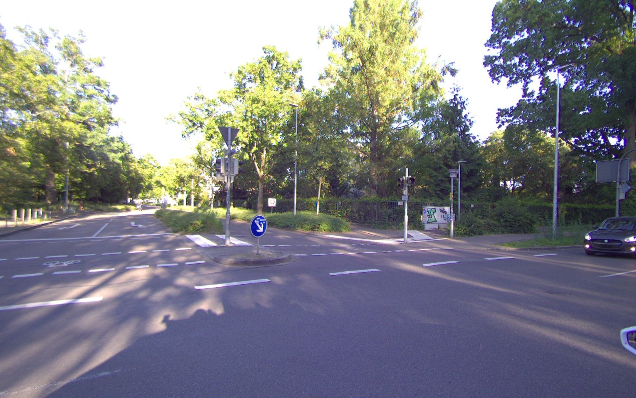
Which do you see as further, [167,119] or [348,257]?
[167,119]

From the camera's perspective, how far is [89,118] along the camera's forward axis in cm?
4186

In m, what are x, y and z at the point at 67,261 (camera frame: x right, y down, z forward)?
(-6.55, 1.49, 8.46)

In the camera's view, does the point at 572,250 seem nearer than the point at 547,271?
No

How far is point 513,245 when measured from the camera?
14.5 metres

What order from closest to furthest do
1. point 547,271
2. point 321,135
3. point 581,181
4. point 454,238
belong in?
point 547,271, point 454,238, point 321,135, point 581,181

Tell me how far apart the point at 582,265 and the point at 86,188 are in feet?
251

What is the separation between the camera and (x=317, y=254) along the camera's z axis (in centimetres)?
1000

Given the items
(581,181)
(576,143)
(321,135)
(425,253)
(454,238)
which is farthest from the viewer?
(581,181)

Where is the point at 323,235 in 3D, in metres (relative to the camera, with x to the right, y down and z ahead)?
(0.17, 1.74, 17.46)

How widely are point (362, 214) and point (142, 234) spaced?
47.6ft

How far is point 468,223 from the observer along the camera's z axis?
18.1m

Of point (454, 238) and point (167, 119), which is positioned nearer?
point (454, 238)

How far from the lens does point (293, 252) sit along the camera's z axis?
10367 millimetres

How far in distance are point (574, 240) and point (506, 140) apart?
792 cm

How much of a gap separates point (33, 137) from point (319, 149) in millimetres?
33159

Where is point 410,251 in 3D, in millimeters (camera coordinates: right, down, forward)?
(3158, 1690, 11395)

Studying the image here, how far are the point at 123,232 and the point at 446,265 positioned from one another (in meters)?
14.6

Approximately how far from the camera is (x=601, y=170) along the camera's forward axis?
19653 millimetres

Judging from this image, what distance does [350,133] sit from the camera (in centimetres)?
2703

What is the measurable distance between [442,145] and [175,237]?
22.4 meters

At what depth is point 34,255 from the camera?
945cm

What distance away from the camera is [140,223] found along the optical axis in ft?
68.7
